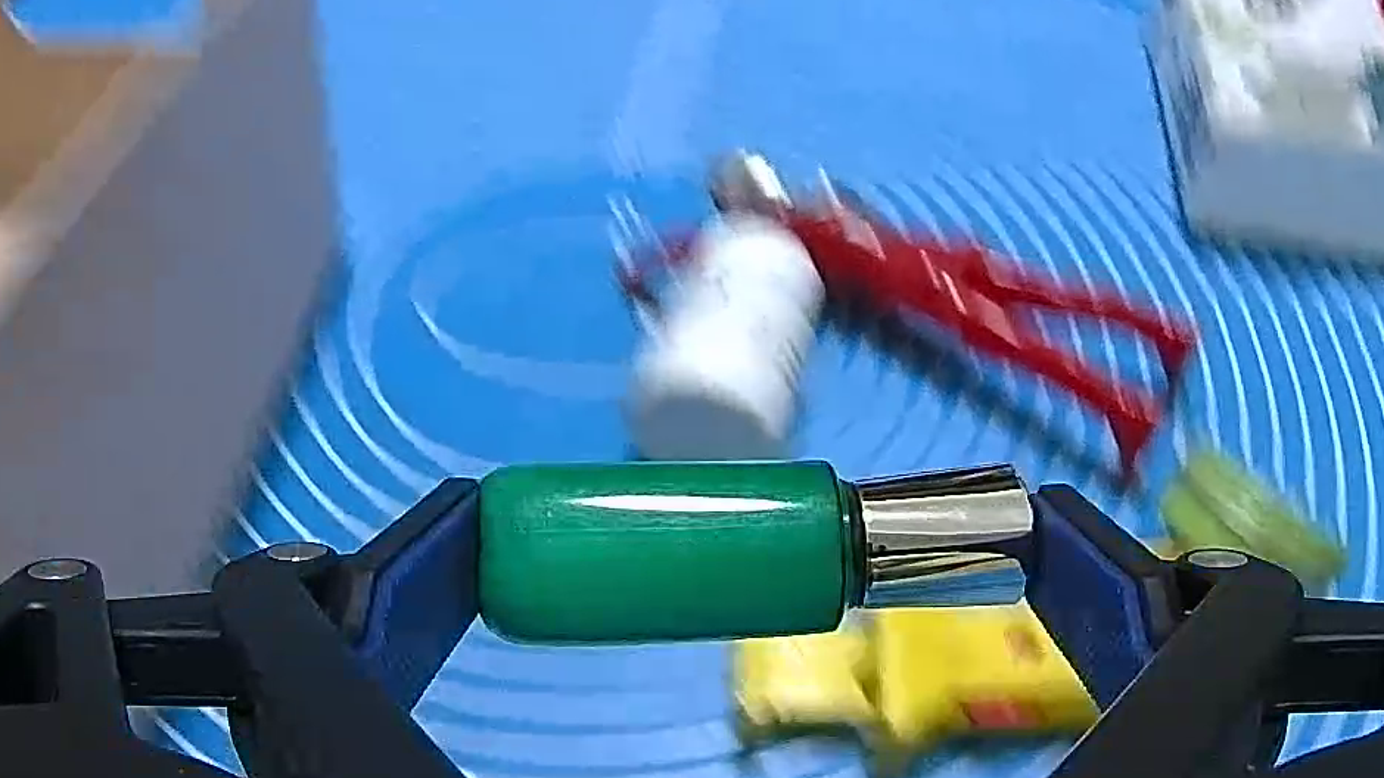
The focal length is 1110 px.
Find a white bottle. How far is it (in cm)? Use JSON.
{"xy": [722, 358], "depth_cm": 25.3}
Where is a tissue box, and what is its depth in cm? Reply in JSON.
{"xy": [1287, 152], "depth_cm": 32.5}
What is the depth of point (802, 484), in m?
0.12
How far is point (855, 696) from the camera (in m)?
0.21
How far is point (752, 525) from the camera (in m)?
0.12
